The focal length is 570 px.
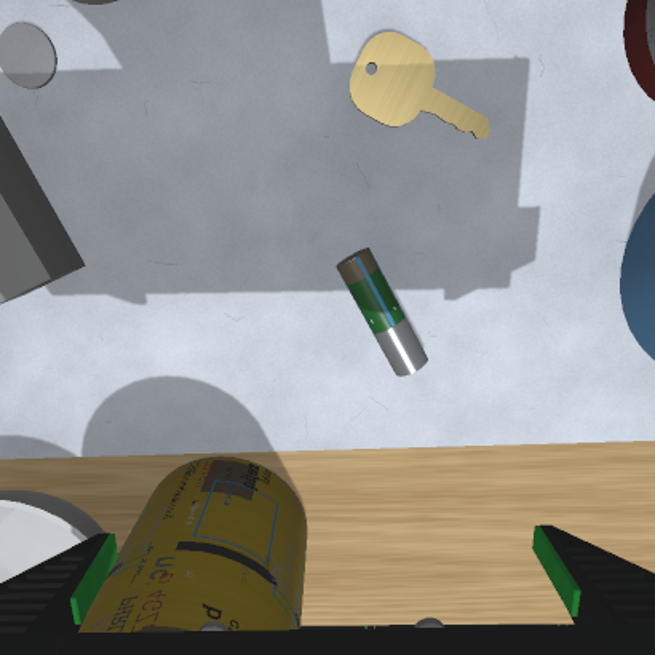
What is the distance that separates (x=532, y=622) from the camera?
0.268m

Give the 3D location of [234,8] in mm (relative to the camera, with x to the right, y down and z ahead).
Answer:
(-32, -108, 202)

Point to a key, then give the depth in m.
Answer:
[406,87], 0.205 m

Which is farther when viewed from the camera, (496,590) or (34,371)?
(496,590)

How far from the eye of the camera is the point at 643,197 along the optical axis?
216 millimetres

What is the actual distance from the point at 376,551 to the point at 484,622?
6.7cm

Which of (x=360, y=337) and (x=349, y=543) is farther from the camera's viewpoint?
(x=349, y=543)

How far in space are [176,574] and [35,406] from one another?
0.377ft

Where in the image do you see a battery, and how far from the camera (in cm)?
(382,312), 21.3 cm

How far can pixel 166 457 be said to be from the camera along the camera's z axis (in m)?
0.248

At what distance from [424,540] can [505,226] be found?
0.144m

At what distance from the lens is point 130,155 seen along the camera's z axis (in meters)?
0.214

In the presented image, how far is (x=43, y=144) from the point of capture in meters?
0.213

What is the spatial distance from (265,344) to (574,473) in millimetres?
146

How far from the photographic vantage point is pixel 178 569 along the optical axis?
17.0cm

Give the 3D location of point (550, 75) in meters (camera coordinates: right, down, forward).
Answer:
(0.077, -0.087, 0.206)

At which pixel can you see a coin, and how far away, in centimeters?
(26, 56), 20.4 centimeters

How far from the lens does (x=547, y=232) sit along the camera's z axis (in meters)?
0.220

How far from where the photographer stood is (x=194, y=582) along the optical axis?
0.165 meters
